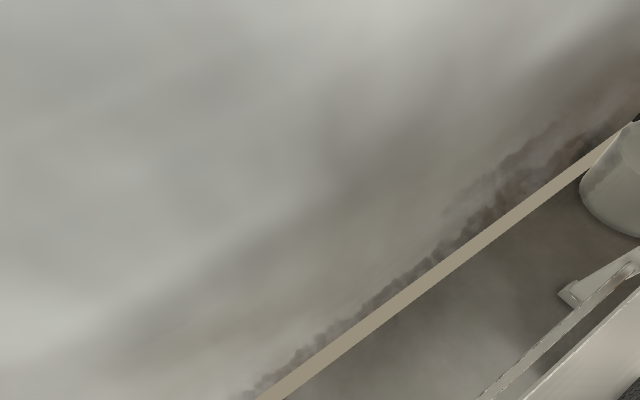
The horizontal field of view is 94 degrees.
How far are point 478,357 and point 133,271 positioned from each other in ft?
3.370

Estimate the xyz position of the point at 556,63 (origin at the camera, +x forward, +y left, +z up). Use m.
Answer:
(0.511, -0.403, 0.233)

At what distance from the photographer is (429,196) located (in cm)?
60.4

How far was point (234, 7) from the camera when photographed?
191mm

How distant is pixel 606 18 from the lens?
500 mm

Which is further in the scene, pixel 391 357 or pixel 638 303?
pixel 391 357

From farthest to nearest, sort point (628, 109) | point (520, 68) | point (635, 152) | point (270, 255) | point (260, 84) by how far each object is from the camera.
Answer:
point (628, 109) → point (635, 152) → point (520, 68) → point (270, 255) → point (260, 84)

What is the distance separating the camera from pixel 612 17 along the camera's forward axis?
0.510 meters

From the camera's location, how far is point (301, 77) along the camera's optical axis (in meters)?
0.253

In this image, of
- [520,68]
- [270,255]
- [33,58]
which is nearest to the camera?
[33,58]

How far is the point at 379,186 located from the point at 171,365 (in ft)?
1.432

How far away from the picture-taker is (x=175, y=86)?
0.668 ft

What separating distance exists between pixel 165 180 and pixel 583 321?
126.1cm

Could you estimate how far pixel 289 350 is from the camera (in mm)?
801

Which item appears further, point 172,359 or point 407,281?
point 407,281

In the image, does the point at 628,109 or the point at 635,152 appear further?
the point at 628,109

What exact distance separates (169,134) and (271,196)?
134 mm

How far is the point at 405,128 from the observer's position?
15.41 inches

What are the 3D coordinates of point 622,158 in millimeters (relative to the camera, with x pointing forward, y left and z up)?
(977, -987, 135)

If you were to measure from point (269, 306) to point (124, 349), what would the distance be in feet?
0.728

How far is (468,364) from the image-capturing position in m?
0.932

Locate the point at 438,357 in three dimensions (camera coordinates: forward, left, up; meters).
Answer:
(0.954, -0.377, -0.502)

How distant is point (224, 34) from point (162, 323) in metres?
0.356
